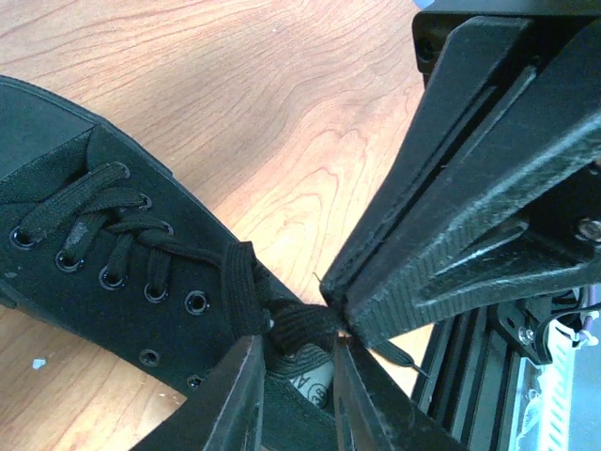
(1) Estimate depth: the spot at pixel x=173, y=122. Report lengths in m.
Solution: ~0.229 m
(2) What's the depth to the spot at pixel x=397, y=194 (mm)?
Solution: ~81 mm
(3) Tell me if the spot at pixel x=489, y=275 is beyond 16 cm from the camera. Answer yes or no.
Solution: no
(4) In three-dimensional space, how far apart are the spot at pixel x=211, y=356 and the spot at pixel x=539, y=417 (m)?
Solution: ~0.302 m
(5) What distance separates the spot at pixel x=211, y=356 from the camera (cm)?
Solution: ~14.1 cm
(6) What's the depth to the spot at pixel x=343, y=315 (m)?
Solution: ~0.082 m
